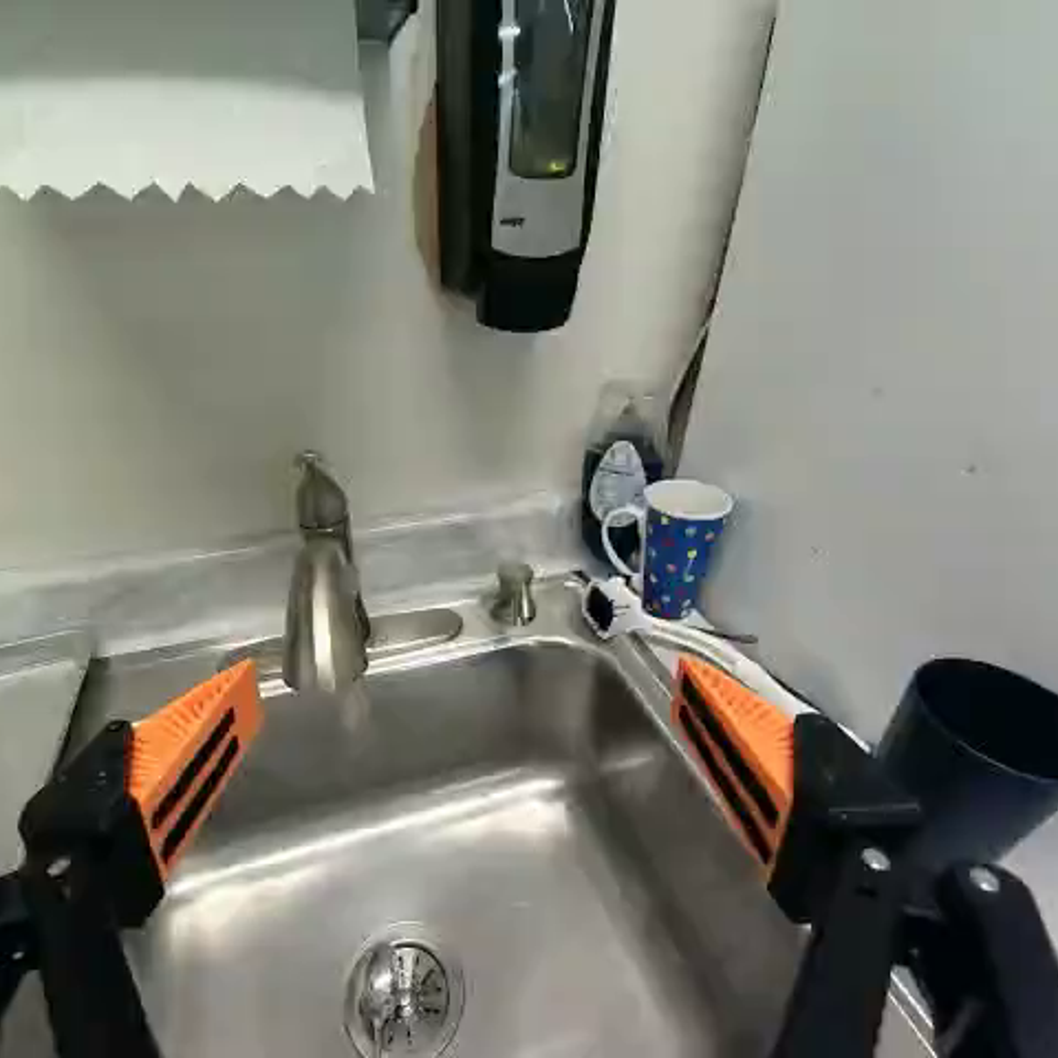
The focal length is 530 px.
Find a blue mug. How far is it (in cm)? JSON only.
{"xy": [679, 552], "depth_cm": 54.6}
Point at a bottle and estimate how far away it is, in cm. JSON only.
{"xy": [620, 474], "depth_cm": 59.4}
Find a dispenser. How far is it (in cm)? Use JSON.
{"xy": [534, 164], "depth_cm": 40.1}
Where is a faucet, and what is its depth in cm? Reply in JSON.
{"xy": [327, 596], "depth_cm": 33.0}
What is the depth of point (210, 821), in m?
0.56
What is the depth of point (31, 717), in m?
0.49
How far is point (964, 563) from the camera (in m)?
0.35
